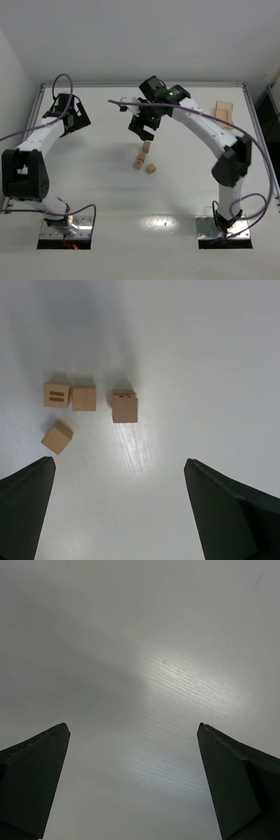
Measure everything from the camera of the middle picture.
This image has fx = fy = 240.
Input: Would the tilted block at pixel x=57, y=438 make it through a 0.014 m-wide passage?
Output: nope
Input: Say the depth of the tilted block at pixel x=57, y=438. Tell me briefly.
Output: Roughly 0.319 m from the viewpoint.
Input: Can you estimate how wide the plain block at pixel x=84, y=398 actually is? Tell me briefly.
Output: The plain block at pixel x=84, y=398: about 0.031 m.
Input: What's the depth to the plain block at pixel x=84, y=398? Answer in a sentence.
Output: I'd say 0.306 m.
